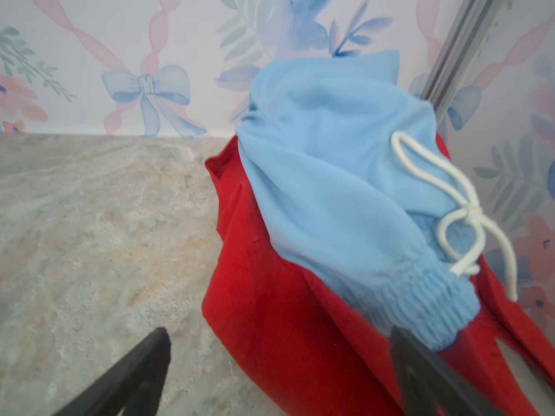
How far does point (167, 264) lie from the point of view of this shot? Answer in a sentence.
The estimated depth of point (167, 264) from the camera is 268 millimetres.
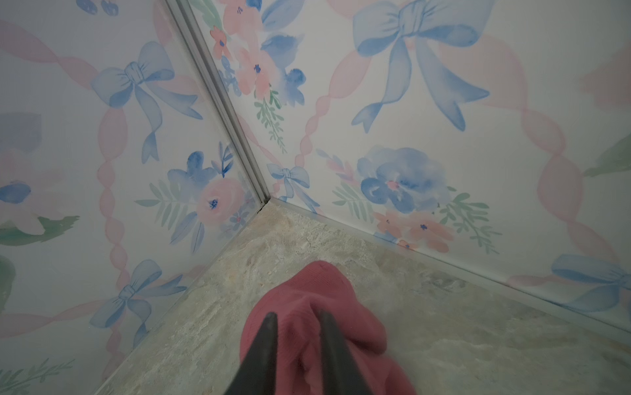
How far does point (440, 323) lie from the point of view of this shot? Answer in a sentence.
The estimated depth of point (440, 323) from the camera is 376 millimetres.
